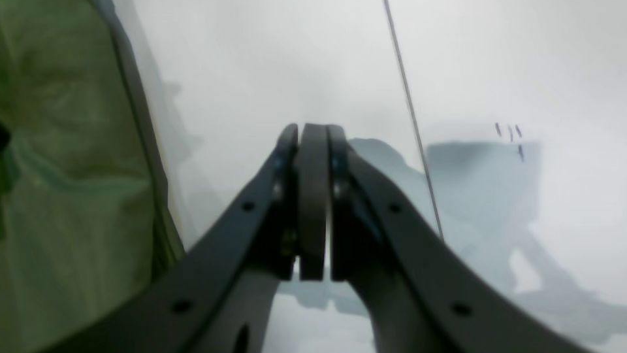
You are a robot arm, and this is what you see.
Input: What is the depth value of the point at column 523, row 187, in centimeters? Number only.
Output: 14.1
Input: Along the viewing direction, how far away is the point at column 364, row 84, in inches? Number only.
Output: 5.9
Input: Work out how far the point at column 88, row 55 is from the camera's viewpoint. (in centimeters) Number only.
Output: 17.7
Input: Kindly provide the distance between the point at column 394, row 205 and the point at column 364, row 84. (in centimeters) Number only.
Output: 8.0
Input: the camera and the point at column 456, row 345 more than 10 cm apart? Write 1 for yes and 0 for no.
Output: 0
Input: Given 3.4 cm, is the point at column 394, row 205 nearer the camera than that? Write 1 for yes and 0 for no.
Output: 0
